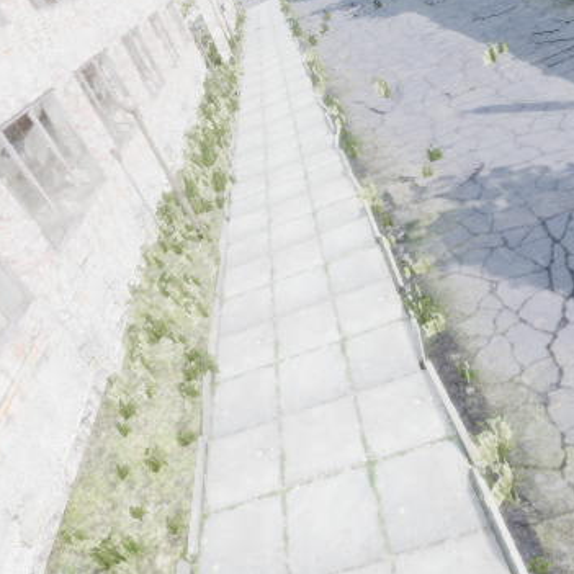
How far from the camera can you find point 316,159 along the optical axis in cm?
1289

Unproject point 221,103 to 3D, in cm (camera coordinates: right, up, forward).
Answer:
(-255, 727, 1991)

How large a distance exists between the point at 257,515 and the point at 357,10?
26.8m

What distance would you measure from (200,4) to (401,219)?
22.5 metres

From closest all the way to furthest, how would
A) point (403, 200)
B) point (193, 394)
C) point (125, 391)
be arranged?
point (193, 394) → point (125, 391) → point (403, 200)

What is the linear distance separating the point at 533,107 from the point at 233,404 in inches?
343

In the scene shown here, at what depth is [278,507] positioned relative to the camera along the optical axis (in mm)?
5985

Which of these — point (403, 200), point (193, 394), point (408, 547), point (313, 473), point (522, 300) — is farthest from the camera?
point (403, 200)

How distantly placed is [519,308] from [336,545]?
360 cm

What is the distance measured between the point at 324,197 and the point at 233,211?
8.09 feet

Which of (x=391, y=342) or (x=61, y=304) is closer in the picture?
(x=391, y=342)

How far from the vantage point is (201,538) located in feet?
20.0

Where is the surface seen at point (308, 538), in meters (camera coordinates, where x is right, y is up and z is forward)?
(0.23, -2.48, 5.59)

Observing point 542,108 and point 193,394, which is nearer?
point 193,394

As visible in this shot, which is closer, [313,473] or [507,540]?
[507,540]

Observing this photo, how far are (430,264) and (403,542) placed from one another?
4131 mm

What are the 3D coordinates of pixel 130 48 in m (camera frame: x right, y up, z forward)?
(-8.22, 12.62, 26.37)

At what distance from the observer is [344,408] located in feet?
21.8

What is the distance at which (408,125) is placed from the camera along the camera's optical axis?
12.4m

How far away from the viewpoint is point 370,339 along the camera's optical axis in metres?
7.36

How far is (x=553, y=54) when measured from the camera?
40.0 ft

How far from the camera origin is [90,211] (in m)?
10.2

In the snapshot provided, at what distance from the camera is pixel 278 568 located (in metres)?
5.50
